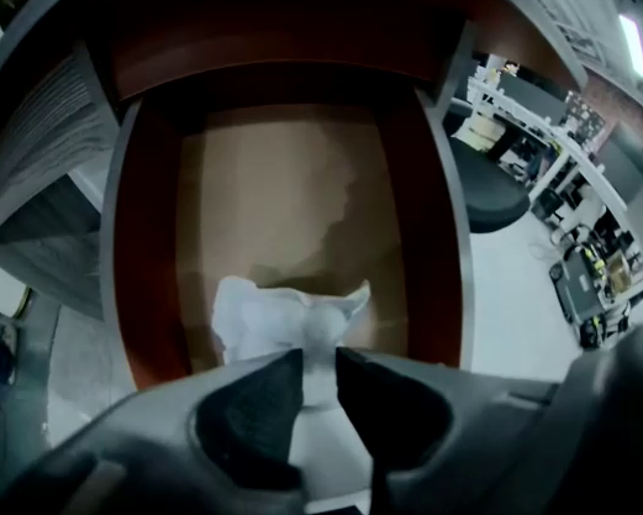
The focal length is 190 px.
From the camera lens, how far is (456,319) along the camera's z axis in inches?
3.80

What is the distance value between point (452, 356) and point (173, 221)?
0.210 metres

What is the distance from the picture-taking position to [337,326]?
4.49 inches

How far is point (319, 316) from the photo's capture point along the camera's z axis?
11.4 centimetres

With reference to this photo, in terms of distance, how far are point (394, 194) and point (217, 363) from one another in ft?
0.621

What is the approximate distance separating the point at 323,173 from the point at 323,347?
0.123 metres

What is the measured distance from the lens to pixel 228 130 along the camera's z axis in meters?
0.124

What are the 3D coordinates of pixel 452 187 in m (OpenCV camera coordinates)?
(0.075, -0.040, 0.092)

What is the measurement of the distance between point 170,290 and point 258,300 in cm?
6.4

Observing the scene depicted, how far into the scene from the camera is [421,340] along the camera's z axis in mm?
128

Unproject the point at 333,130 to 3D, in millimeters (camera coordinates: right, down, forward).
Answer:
(11, -106, 137)

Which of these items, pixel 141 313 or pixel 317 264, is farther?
pixel 317 264

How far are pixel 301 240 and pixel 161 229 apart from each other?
9.6cm

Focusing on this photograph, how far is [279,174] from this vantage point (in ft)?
0.423

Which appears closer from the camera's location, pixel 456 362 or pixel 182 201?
pixel 456 362

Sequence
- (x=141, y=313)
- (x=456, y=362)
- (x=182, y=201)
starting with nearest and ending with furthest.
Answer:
(x=141, y=313) < (x=456, y=362) < (x=182, y=201)

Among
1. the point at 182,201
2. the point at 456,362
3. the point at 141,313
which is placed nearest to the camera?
the point at 141,313

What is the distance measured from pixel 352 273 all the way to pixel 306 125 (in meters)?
0.125

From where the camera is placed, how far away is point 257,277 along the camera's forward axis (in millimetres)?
123

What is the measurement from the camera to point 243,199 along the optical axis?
0.407ft

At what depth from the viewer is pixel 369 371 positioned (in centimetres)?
7.7

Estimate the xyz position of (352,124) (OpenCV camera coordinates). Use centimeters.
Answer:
(2.8, -11.5, 14.1)

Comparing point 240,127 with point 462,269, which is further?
point 240,127
